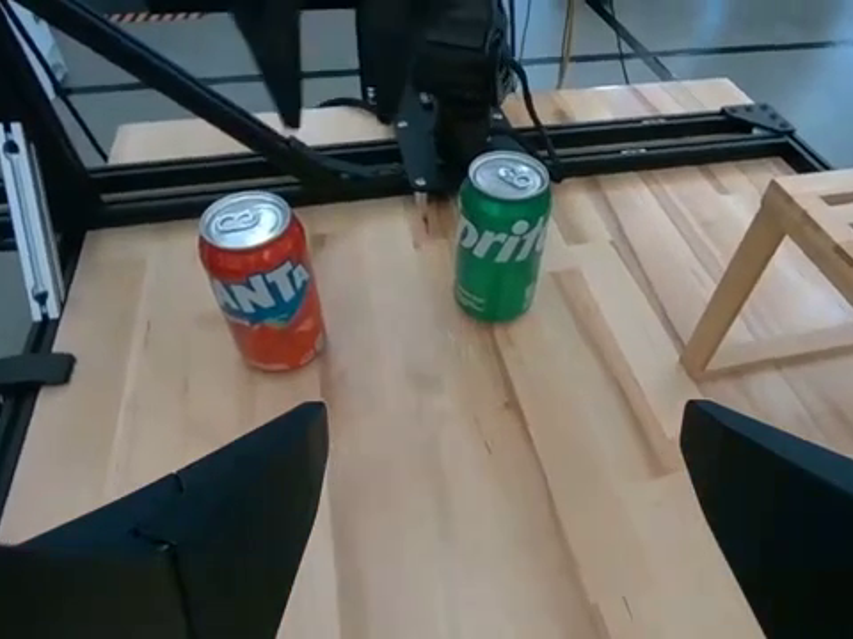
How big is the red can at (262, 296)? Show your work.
True size ≈ 12.6 cm
Endpoints: (241, 192), (278, 369)
Size in the image = sqrt((278 - 241)^2 + (369 - 192)^2) = 181 px
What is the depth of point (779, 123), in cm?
65.2
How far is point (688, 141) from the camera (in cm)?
64.4
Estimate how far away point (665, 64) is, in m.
2.750
